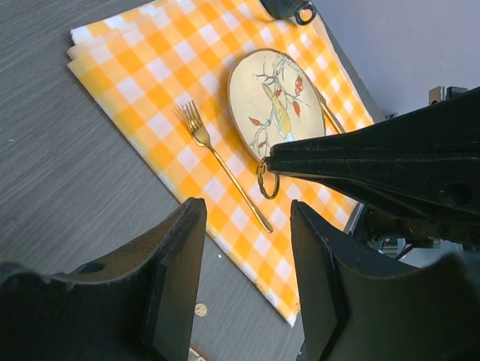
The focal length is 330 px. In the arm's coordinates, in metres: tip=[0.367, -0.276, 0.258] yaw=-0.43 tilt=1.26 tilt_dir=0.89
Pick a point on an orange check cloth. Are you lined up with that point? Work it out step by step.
Orange check cloth: at (170, 52)
Going straight down, the gripper lands at: (104, 235)
Gap right in the image ~ 0.049 m
Gap up in the image ~ 0.231 m
Image right, in the arm's axes = (cos(yaw), sin(yaw)) = (cos(-0.43), sin(-0.43)) = (0.909, -0.417)
Image up, in the arm's axes = (-sin(yaw), cos(yaw)) = (0.417, 0.909)
Move = gap right * image right + gap up * image up = 0.049 * (0.909, -0.417) + 0.231 * (0.417, 0.909) = (0.141, 0.190) m
New position = tip + move = (0.367, -0.276) + (0.141, 0.190) = (0.508, -0.086) m
Length of the move = sqrt(0.141**2 + 0.190**2) = 0.237 m
Lined up (within 0.02 m)? 0.237 >= 0.02, so no
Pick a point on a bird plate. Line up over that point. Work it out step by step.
Bird plate: at (275, 108)
Going straight down, the gripper lands at: (104, 235)
Gap right in the image ~ 0.223 m
Gap up in the image ~ 0.204 m
Image right, in the arm's axes = (cos(yaw), sin(yaw)) = (cos(-0.43), sin(-0.43)) = (0.909, -0.417)
Image up, in the arm's axes = (-sin(yaw), cos(yaw)) = (0.417, 0.909)
Move = gap right * image right + gap up * image up = 0.223 * (0.909, -0.417) + 0.204 * (0.417, 0.909) = (0.288, 0.092) m
New position = tip + move = (0.367, -0.276) + (0.288, 0.092) = (0.655, -0.184) m
Length of the move = sqrt(0.288**2 + 0.092**2) = 0.302 m
Lined up before the move (within 0.02 m)? 0.302 >= 0.02, so no
